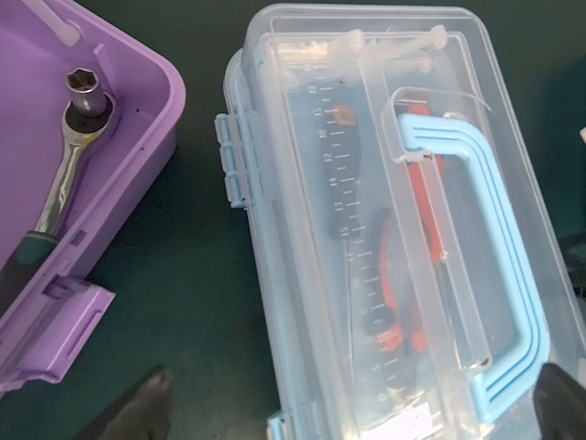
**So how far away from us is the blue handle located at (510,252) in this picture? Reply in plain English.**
From the lens, the blue handle located at (510,252) is about 18.2 cm away.

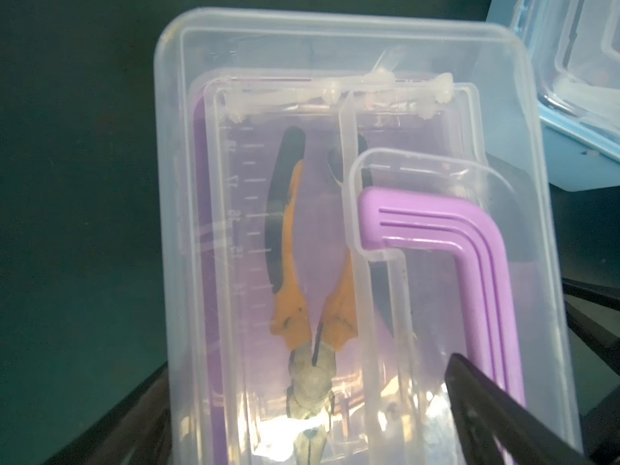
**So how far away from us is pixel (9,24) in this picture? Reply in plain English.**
From the lens, pixel (9,24) is about 18.3 cm away.

